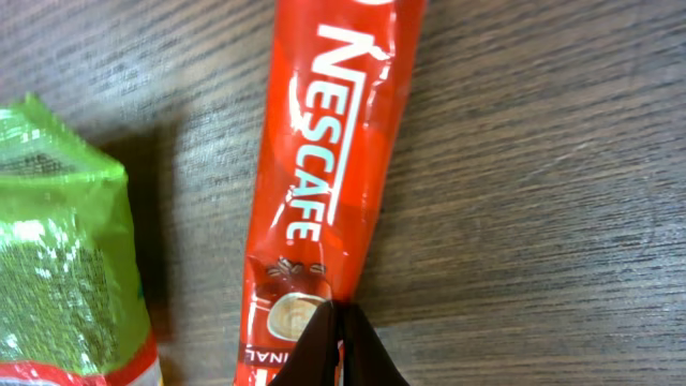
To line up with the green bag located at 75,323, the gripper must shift left.
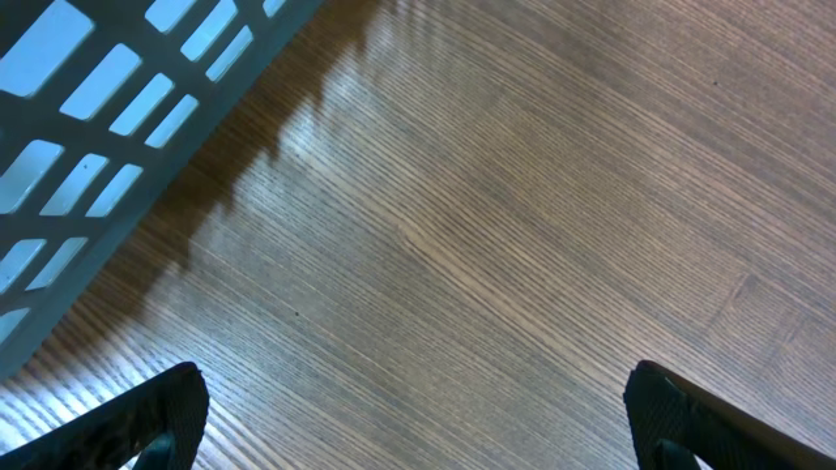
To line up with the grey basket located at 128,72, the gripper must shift left.
